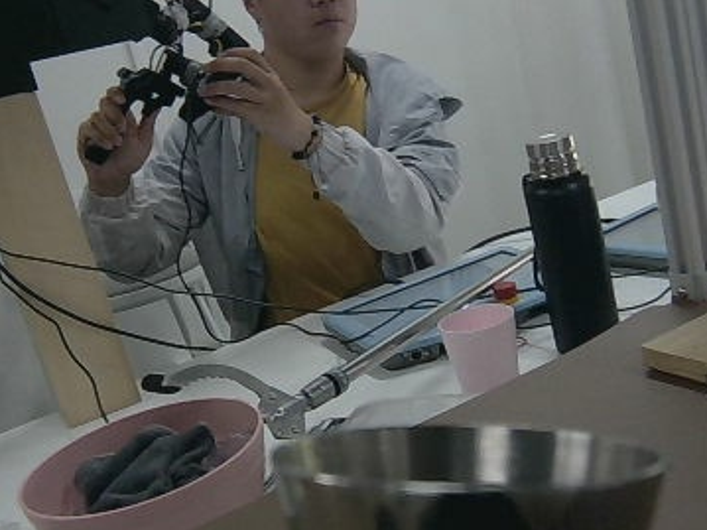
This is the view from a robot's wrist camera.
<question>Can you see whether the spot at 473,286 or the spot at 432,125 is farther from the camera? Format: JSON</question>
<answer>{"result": "spot at 432,125"}</answer>
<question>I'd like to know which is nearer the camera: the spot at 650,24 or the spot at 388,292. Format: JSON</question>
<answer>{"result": "spot at 650,24"}</answer>
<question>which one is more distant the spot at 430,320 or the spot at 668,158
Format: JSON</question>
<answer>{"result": "spot at 430,320"}</answer>
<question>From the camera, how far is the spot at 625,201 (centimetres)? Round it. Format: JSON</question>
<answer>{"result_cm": 152}</answer>
